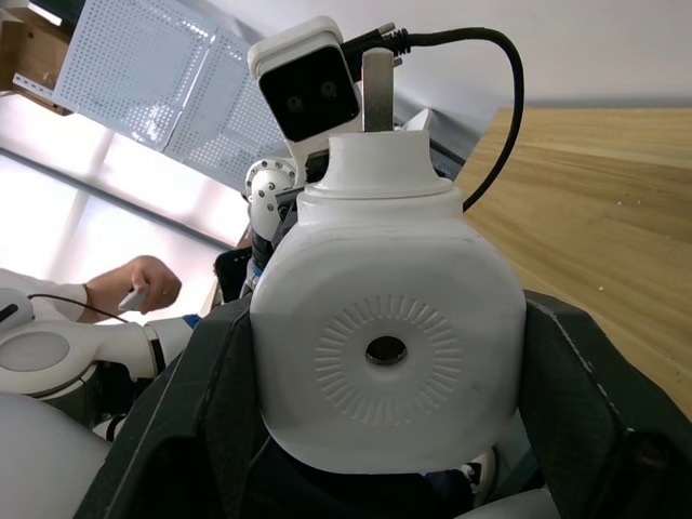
Prompt: Please tell me the depth of the point at x=334, y=200 as seen from the camera.
Response: 8.5 centimetres

Prompt: What distance is the point at x=662, y=404 from the camera at?
Response: 6.0 centimetres

Prompt: Using depth, how far is the point at x=233, y=350 from the point at x=334, y=200?
Response: 3.4 centimetres

Prompt: Depth reading at the point at x=378, y=340?
Response: 8.7 centimetres

Prompt: How far away from the viewer does the point at x=233, y=350 sit?
Response: 7.4 centimetres

Prompt: What's the length of the vector from the point at x=662, y=404 to the point at x=406, y=408?
Response: 4.4 centimetres

Prompt: How far away does the point at x=417, y=281 sit from the point where this was shot?
Response: 8.0 centimetres

Prompt: The point at x=489, y=401 from the point at x=378, y=340, distance?
Response: 2.6 centimetres

